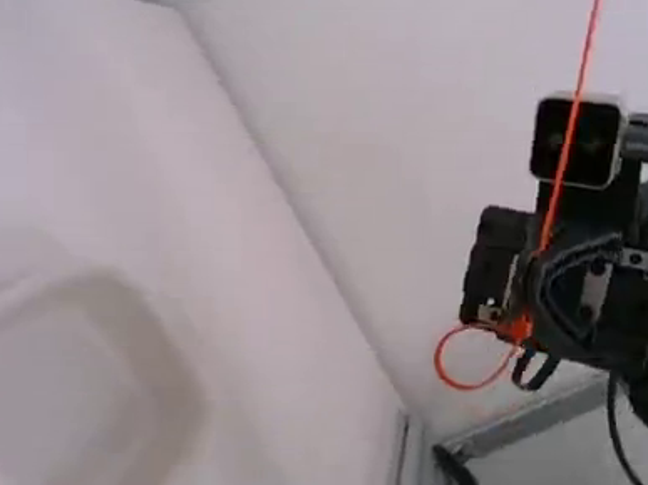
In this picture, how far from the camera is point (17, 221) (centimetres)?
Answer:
44.6 centimetres
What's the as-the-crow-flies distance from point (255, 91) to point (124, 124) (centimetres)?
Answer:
36.9 centimetres
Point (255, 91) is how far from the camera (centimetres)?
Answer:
99.4 centimetres
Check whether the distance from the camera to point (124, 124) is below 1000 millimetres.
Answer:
yes
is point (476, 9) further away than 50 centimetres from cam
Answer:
yes
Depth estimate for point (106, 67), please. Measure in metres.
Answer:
0.676 metres
